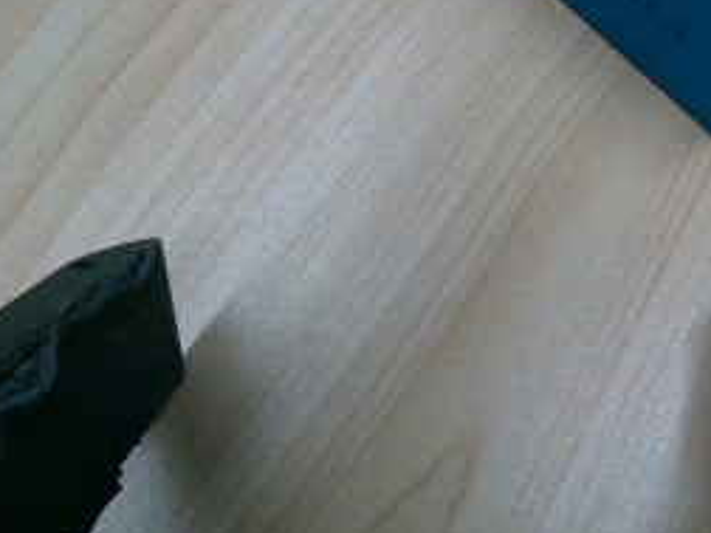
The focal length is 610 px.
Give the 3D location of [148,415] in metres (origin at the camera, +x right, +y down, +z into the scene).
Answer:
(-0.025, 0.019, 0.079)

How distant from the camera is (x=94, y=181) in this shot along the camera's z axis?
0.379 feet

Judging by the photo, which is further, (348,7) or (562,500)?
(348,7)

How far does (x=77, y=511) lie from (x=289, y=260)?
0.166 feet

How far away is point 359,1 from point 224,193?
50 millimetres

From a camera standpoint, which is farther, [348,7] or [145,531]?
[348,7]

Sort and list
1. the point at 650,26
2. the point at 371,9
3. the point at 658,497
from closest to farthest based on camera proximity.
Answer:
the point at 658,497, the point at 650,26, the point at 371,9

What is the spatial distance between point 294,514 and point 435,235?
0.049 metres

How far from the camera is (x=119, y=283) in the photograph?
7.5 cm

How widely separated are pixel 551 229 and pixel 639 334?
0.023 meters

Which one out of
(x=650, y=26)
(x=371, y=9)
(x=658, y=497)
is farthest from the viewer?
(x=371, y=9)

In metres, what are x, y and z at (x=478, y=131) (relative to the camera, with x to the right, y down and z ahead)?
(0.023, -0.025, 0.112)

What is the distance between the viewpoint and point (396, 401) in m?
0.094

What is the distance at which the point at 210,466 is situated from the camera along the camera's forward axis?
0.093 m

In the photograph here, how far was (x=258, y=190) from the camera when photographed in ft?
0.366

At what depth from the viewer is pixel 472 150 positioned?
111 millimetres

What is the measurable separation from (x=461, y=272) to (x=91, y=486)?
0.061m

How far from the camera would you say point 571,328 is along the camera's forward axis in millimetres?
96

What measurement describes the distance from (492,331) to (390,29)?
0.065 meters

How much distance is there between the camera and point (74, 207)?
0.114 meters

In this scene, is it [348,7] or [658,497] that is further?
[348,7]

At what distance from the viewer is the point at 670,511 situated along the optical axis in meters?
0.083

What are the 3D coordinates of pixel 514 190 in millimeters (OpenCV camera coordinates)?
(28, -14, 106)
